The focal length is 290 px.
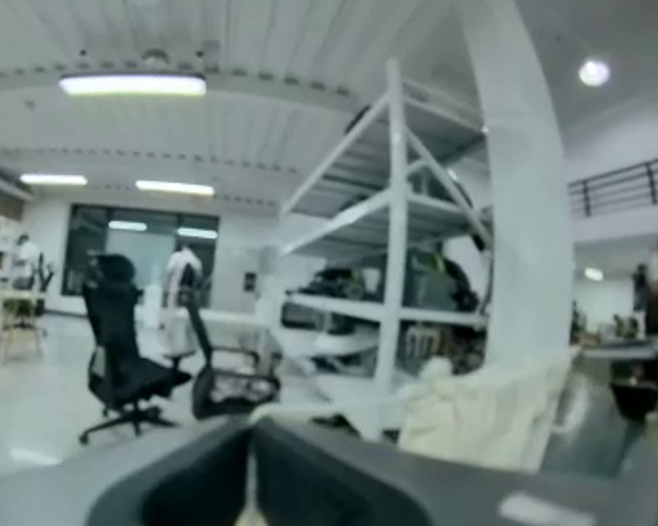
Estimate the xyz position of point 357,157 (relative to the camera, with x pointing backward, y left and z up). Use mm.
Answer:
(-1682, -183, 620)

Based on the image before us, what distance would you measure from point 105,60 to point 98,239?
332.5cm

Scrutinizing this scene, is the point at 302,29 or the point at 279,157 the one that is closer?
the point at 302,29

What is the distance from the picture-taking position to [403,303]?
123.5 cm

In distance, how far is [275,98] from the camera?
7.572 feet

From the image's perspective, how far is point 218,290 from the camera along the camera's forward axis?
472.6 cm

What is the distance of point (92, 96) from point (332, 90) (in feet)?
8.148

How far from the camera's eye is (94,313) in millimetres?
1178

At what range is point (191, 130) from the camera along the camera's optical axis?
3074 mm

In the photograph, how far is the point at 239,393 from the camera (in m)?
1.346

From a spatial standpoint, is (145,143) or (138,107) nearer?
(138,107)

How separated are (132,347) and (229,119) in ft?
8.995

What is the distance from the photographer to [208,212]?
4716 mm

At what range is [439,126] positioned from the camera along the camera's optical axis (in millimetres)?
1310

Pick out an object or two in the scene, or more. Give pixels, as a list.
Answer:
- bag (483, 408)

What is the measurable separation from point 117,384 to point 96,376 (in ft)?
0.518

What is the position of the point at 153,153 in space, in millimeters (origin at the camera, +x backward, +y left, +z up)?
(-3552, 2501, 1696)

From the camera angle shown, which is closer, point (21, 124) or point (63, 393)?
point (63, 393)
